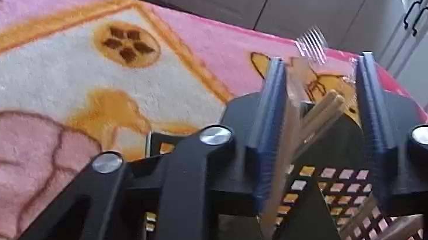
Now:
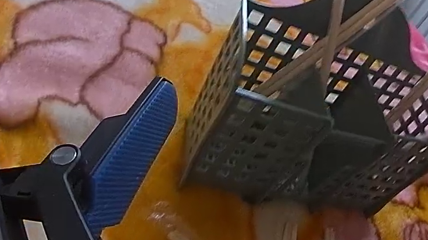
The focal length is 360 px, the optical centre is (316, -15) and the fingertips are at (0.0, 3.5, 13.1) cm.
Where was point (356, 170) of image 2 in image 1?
out of view
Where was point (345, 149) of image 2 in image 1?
out of view
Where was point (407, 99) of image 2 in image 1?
[365, 206]
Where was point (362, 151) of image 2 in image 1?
out of view
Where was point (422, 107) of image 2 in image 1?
[380, 216]
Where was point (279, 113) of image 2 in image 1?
out of view
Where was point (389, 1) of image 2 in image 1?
[328, 112]
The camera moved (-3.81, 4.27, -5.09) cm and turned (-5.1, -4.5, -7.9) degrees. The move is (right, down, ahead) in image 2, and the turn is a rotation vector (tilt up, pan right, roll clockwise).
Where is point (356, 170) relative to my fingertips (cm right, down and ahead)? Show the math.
Match in image 1: out of view, so can't triangulate
Depth: about 22.6 cm
Right of the camera: about 2.8 cm
Down from the camera: about 13.0 cm
Offset = (right, down, depth) - fingertips = (2.8, 13.0, 22.6) - (0.0, 3.5, 13.1) = (2.8, 9.5, 9.5) cm
Between the fingers? no
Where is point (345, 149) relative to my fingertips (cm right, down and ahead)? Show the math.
Match in image 1: out of view, so can't triangulate
Depth: about 21.7 cm
Right of the camera: about 1.9 cm
Down from the camera: about 10.8 cm
Offset = (right, down, depth) - fingertips = (1.9, 10.8, 21.7) - (0.0, 3.5, 13.1) = (1.9, 7.3, 8.6) cm
Between the fingers? no
